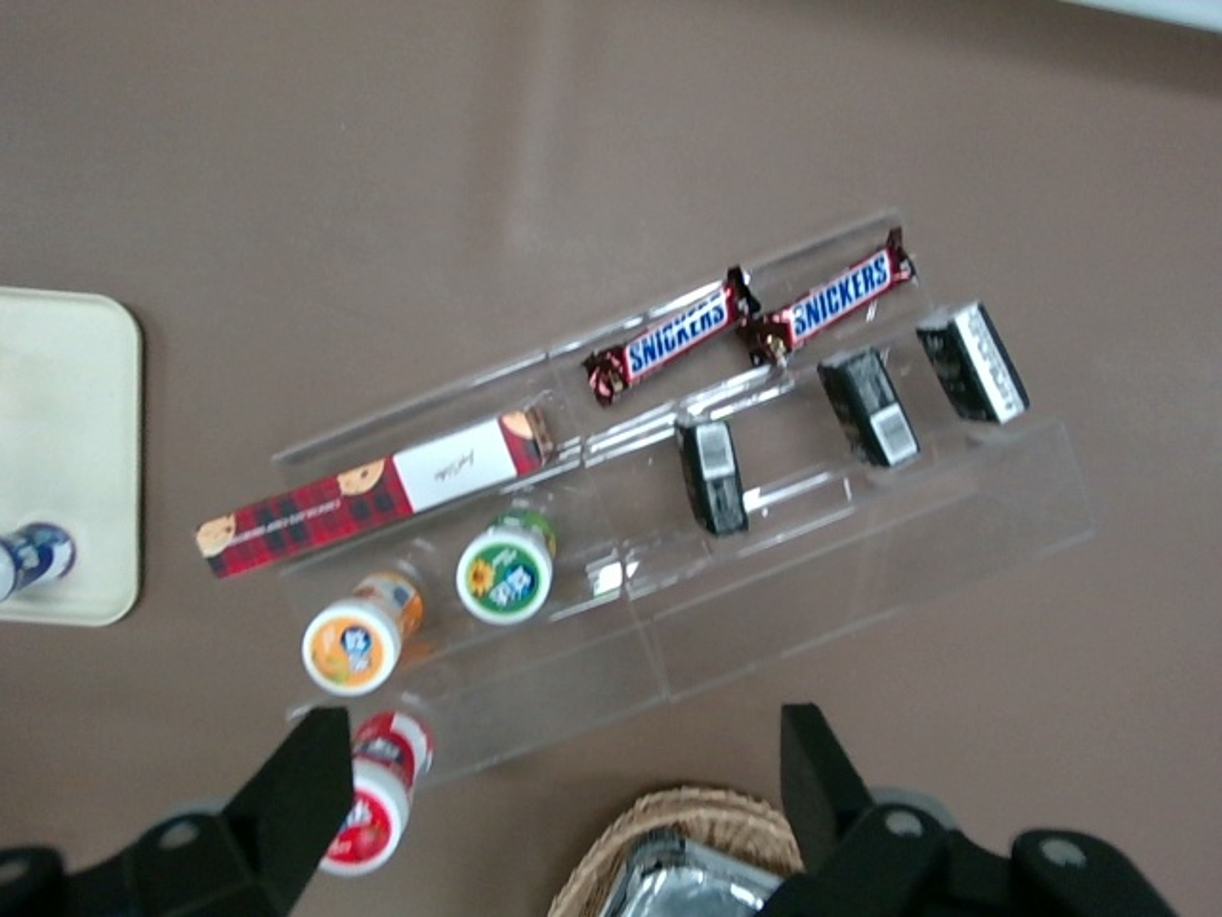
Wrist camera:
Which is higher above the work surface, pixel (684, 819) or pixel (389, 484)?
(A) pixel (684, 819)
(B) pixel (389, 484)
B

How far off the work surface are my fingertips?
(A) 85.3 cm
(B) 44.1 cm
B

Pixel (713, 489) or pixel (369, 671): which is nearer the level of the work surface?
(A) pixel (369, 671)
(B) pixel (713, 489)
B

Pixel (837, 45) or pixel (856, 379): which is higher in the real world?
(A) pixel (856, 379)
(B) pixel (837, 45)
A

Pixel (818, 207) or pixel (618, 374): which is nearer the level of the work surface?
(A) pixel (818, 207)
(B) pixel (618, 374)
A

